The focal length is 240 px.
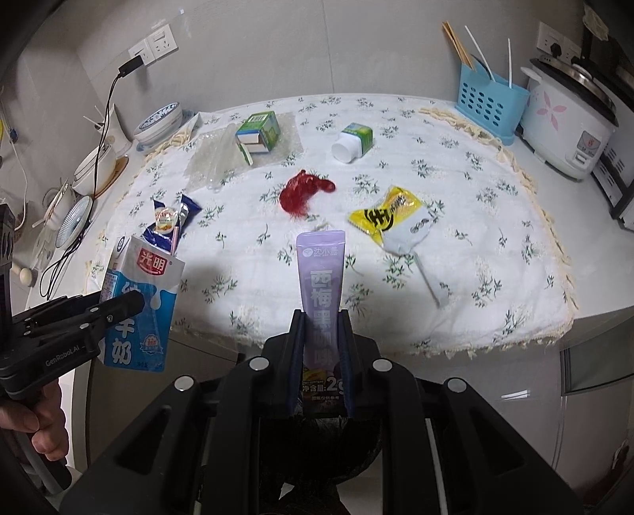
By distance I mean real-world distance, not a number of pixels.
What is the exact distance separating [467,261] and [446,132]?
29.2 centimetres

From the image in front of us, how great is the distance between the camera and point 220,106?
0.549 m

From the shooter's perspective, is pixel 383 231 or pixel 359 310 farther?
pixel 383 231

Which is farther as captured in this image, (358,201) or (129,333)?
(358,201)

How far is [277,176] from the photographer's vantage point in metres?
0.362

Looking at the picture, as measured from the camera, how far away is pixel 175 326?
10.76 inches

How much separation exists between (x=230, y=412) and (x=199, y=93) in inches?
29.61

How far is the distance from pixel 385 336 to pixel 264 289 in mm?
139

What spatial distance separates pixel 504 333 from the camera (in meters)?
0.211

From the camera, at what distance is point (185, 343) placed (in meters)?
0.626

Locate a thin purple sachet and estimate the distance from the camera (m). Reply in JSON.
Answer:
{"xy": [322, 293], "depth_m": 0.130}

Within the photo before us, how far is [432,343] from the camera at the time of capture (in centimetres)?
23.3

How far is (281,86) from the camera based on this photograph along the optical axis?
50.0cm

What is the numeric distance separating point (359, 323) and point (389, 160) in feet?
0.851

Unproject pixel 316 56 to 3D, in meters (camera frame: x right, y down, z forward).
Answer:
(-0.016, -0.470, 0.425)

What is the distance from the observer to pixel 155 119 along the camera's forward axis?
50.2cm

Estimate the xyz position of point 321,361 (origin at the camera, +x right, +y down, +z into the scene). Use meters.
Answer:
(-0.001, 0.054, 0.121)

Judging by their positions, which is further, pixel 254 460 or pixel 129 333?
pixel 129 333
